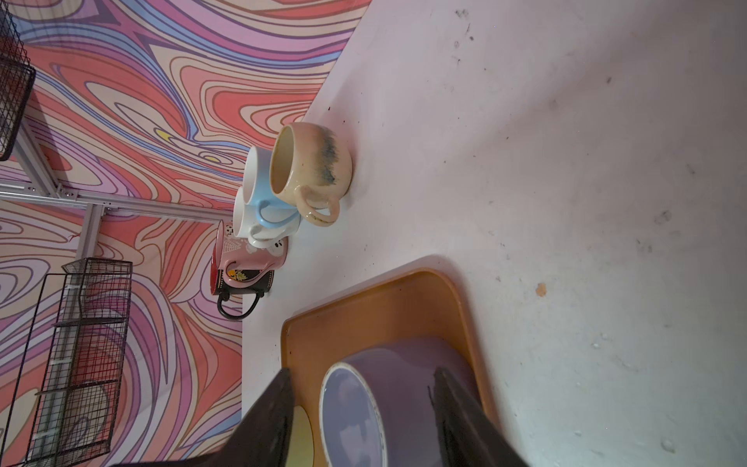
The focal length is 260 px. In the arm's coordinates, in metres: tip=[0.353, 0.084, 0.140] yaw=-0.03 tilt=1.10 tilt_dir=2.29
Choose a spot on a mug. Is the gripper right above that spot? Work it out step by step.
Mug: pixel (404, 388)
Spot straight below the gripper: (522, 348)
Gap right in the image: about -0.041 m
Gap up in the image: about -0.020 m
Image right, in the arm's axes = (cos(yaw), sin(yaw)) = (cos(-0.03), sin(-0.03)) = (1.000, -0.030)
Image up, in the arm's axes = (-sin(yaw), cos(yaw)) = (0.030, 1.000)
Move = gap right * image right + gap up * image up = -0.041 * (1.000, -0.030) + (-0.020) * (0.030, 1.000) = (-0.042, -0.019) m
Target = tip + move = (0.353, 0.084) + (-0.042, -0.019) = (0.311, 0.065) m
Distance to move = sqrt((-0.042)^2 + (-0.019)^2) = 0.046 m
Lined up (within 0.02 m)? 0.046 >= 0.02, so no
